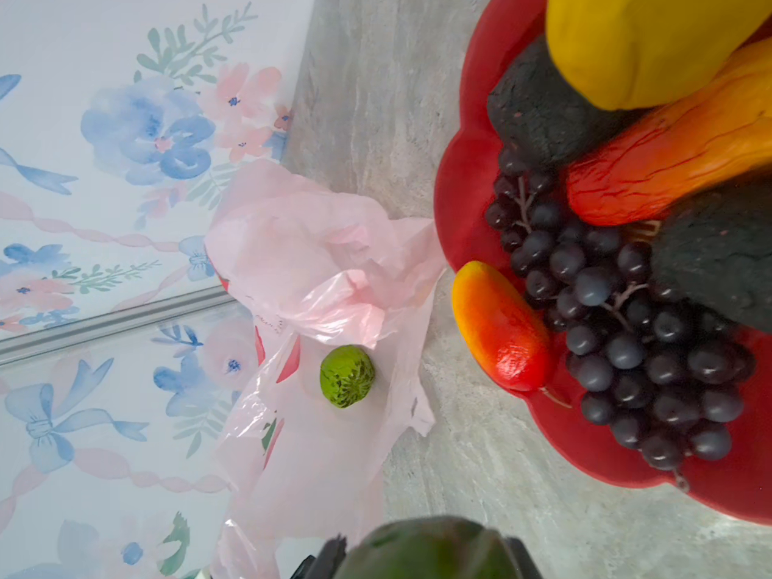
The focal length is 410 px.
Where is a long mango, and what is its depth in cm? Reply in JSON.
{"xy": [740, 129], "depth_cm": 14.9}
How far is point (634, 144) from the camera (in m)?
0.181
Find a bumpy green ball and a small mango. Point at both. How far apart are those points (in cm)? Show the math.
Bumpy green ball: pixel (347, 376), depth ≈ 49.3 cm
Small mango: pixel (499, 325), depth ≈ 23.8 cm
Gap across the image ≈ 14.5 cm
Depth gap = 49.3 - 23.8 = 25.5 cm
Distance = √(gap across the image² + depth gap²) = √(14.5² + 25.5²) = 29.3 cm
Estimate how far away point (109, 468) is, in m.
0.685
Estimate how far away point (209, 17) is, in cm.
40.3
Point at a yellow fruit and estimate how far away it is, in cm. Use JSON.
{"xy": [645, 27], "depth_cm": 12.1}
